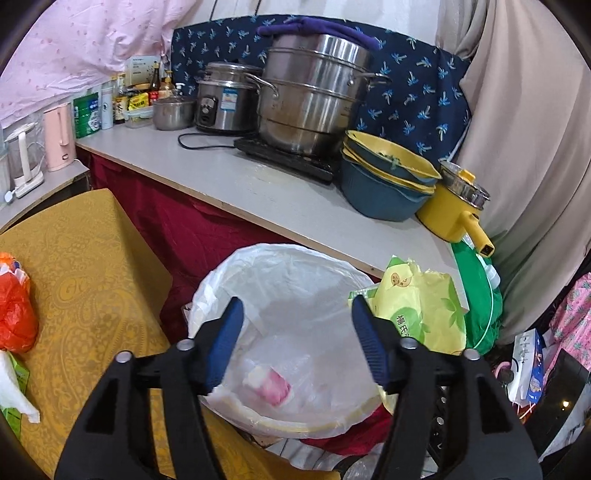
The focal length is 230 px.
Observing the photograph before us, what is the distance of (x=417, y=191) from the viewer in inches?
15.46

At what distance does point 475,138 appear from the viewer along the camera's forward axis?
47.5 centimetres

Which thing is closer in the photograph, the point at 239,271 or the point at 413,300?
the point at 413,300

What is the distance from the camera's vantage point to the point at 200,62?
789 mm

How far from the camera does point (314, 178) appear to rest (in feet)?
1.772

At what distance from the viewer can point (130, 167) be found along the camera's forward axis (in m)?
0.439

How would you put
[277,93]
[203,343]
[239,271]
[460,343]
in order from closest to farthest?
1. [203,343]
2. [460,343]
3. [239,271]
4. [277,93]

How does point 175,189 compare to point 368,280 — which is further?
point 175,189

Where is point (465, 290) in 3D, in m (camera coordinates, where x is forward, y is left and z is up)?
(0.459, -0.438, -0.131)

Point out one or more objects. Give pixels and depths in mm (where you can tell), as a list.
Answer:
- gold-patterned cloth (96, 281)
- orange plastic bag (17, 307)
- small pink-and-white crumpled scrap (272, 384)
- thin white plastic bag (292, 295): 376 mm

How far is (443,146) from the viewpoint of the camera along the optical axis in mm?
565

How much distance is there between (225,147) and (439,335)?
65.1 centimetres

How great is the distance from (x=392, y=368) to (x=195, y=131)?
85.4cm

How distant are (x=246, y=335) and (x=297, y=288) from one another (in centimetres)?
12.4

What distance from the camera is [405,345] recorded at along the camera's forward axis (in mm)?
73

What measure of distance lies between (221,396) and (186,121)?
0.854m

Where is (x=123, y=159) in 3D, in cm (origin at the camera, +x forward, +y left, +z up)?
(44.8, 46.1, 21.4)

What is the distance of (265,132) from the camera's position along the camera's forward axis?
531 mm
